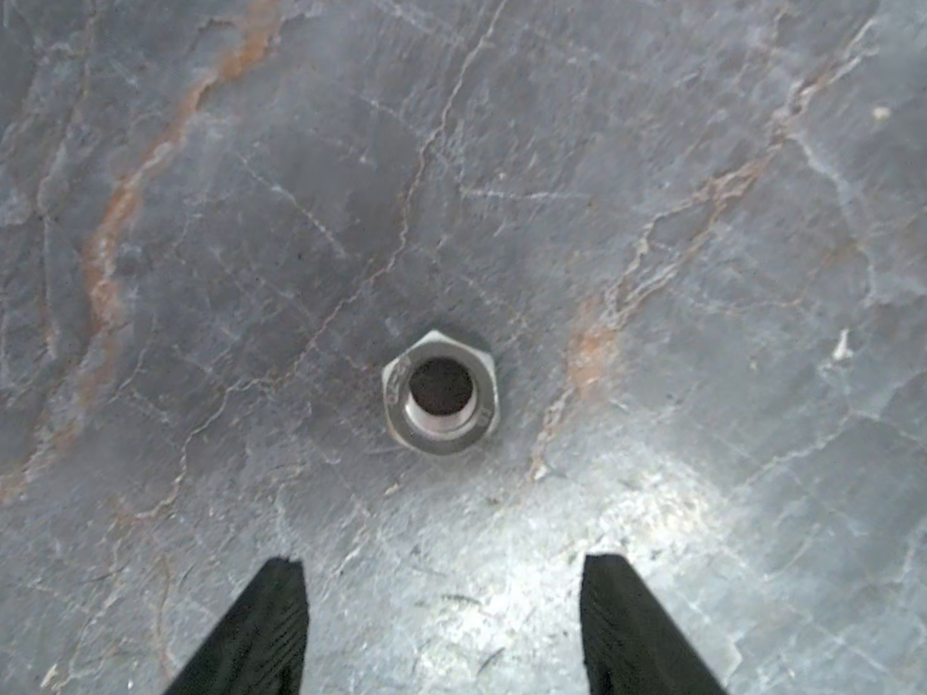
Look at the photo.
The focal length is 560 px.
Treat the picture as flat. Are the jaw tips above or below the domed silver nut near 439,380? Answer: below
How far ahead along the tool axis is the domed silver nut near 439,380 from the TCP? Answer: 4 cm
